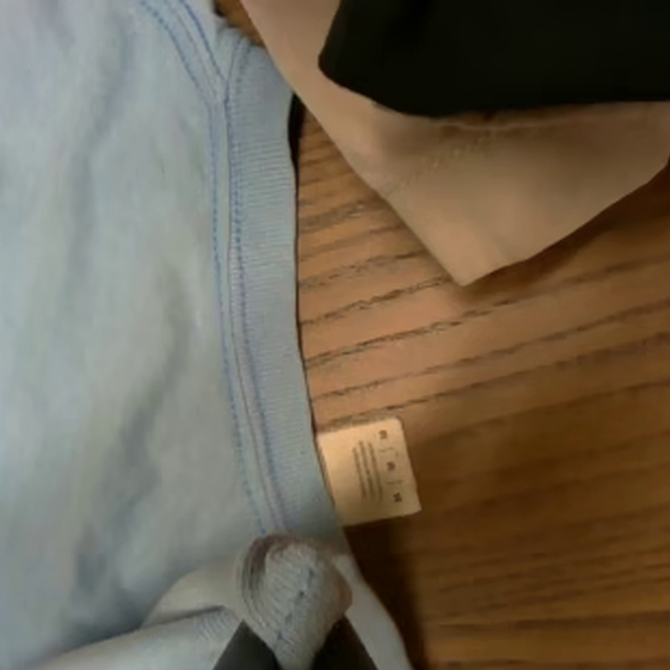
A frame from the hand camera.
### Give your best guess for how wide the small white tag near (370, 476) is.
Roughly 2.3 centimetres.

